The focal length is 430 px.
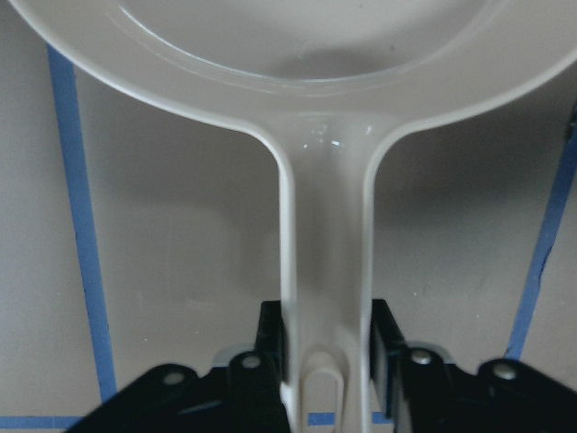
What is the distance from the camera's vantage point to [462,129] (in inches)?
8.08

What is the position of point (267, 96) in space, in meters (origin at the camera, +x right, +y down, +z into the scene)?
(-0.009, -0.052, 0.185)

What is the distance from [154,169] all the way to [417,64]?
0.430ft

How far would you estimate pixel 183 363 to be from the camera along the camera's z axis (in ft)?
0.812

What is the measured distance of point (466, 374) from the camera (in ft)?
0.356

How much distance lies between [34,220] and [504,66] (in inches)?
8.61

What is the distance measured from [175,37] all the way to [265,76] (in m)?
0.042

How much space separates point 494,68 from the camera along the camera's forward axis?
164 mm

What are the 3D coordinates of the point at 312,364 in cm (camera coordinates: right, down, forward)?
(0.8, 5.3, 15.4)

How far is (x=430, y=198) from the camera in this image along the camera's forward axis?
217 millimetres

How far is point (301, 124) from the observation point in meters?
0.161

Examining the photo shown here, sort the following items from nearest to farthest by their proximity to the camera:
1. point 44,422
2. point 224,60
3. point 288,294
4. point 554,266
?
point 288,294 < point 224,60 < point 554,266 < point 44,422

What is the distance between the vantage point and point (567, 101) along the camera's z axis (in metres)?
0.203

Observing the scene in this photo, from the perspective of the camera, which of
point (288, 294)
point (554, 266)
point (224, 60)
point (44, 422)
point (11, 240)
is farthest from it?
point (44, 422)

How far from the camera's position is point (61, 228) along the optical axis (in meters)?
0.213

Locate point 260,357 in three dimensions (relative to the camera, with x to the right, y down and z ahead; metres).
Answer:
(-0.007, 0.036, 0.111)

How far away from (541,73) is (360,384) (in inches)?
4.77

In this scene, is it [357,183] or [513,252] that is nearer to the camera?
[357,183]

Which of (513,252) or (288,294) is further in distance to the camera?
(513,252)

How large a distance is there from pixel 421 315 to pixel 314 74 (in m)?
0.144

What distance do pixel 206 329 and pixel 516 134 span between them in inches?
7.43

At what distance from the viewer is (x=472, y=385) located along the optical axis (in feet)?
0.337

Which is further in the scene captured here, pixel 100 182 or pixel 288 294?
pixel 100 182
